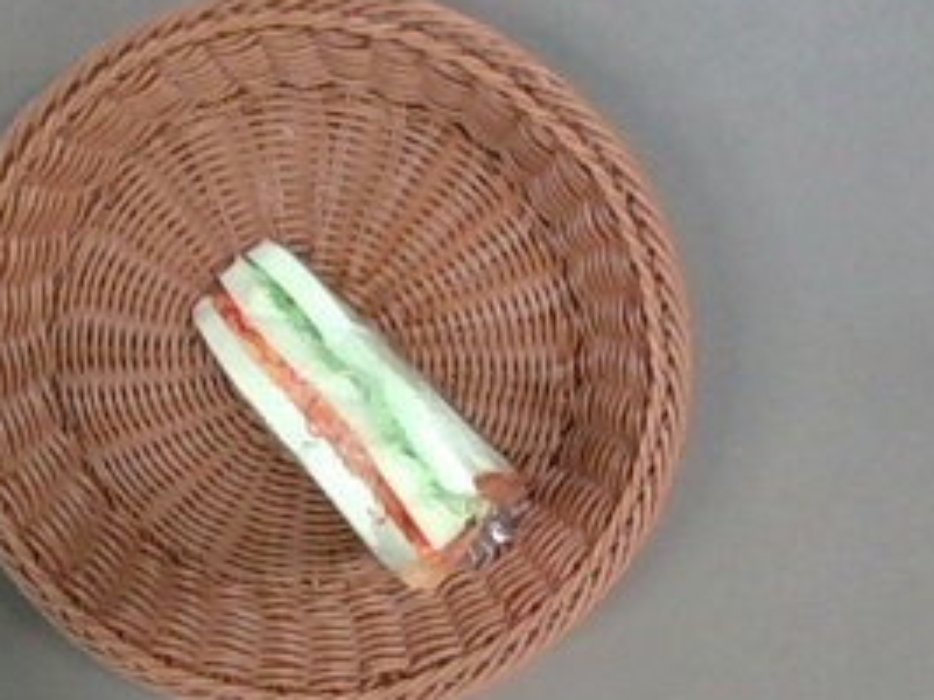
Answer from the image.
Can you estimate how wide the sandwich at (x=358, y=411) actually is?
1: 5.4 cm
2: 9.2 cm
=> 1
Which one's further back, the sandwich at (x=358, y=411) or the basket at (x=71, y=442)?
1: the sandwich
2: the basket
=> 2
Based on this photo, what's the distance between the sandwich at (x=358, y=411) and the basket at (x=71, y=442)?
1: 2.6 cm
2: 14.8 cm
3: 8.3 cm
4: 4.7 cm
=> 2
